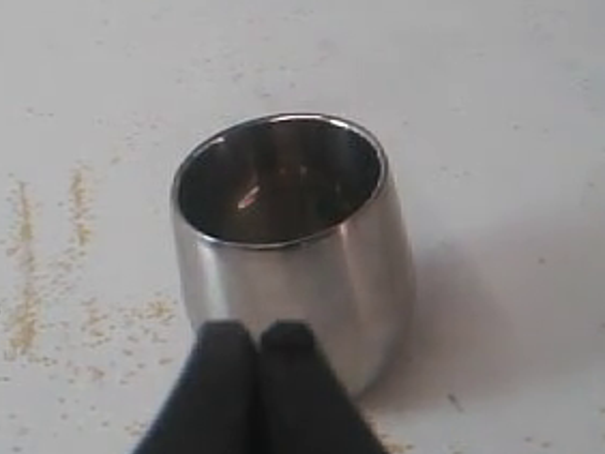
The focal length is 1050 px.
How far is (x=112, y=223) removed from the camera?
43.1 centimetres

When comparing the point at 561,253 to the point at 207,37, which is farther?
the point at 207,37

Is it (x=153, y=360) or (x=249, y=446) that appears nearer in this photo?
(x=249, y=446)

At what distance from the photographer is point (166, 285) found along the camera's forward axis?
39.5 centimetres

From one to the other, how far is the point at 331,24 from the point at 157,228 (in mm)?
173

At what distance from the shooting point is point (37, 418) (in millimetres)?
356

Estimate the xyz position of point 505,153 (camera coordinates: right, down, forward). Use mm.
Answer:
(81, -30, 429)

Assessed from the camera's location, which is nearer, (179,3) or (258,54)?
(258,54)

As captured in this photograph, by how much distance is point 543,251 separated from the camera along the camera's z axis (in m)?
0.381

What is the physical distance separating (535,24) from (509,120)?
8.5 cm

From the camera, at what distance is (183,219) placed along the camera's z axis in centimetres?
31.1

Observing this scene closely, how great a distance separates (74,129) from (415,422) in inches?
9.51

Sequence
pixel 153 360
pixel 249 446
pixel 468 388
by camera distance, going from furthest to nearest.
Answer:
1. pixel 153 360
2. pixel 468 388
3. pixel 249 446

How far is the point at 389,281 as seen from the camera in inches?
12.91

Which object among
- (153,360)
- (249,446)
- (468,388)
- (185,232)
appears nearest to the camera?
(249,446)

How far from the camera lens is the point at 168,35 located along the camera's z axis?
22.05 inches

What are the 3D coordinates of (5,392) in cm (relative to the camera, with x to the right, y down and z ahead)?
(-10.2, 5.7, 36.7)

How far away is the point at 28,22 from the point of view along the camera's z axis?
1.981 feet

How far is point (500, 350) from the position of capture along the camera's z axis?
0.348 meters

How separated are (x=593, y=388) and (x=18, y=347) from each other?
19.6 cm

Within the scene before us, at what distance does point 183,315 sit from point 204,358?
0.277 m

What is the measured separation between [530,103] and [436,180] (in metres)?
0.064

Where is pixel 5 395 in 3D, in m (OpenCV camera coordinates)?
(-0.102, 0.058, 0.366)
